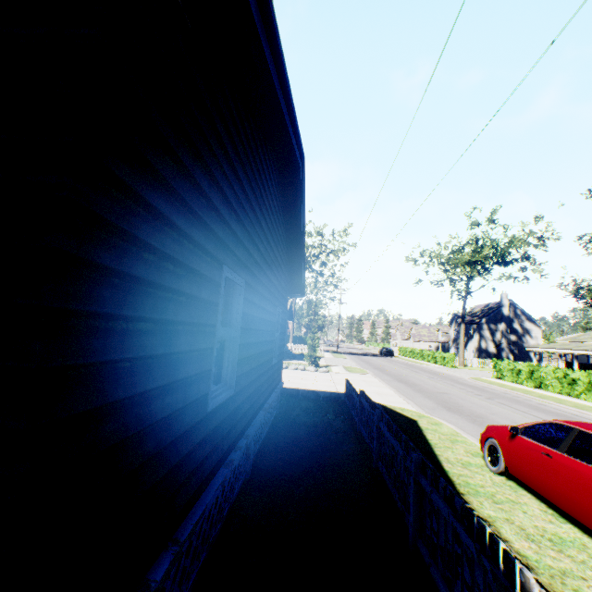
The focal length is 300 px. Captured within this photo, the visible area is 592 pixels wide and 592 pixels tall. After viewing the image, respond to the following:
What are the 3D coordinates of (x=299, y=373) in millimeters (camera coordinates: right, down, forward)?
(236, 5631, 21578)

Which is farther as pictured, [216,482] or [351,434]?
[351,434]

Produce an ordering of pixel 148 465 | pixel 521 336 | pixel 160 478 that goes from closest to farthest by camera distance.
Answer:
pixel 148 465, pixel 160 478, pixel 521 336

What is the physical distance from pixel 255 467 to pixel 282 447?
1.34 metres

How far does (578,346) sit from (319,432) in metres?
38.7

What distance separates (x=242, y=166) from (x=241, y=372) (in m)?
2.96

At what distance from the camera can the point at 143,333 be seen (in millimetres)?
1866

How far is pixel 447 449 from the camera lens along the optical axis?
26.1ft

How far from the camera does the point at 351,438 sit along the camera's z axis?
27.8ft

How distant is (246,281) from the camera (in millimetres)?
4477

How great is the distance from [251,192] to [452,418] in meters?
11.8

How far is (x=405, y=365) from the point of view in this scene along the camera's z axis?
35594mm

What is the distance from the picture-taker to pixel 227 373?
13.4ft

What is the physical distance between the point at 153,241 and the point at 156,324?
55 centimetres

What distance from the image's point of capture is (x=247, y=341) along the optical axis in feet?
15.8

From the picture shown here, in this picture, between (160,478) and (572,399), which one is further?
(572,399)

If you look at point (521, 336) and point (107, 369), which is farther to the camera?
point (521, 336)

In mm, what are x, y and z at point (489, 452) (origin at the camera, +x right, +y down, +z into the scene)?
(4509, 3648, 6887)

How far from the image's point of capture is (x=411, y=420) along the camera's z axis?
417 inches

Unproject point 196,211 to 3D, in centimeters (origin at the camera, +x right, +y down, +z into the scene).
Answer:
(-85, -72, 252)

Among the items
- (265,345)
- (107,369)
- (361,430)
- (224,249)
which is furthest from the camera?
(361,430)

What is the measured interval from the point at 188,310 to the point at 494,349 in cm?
5838

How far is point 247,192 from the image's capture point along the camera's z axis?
4164mm
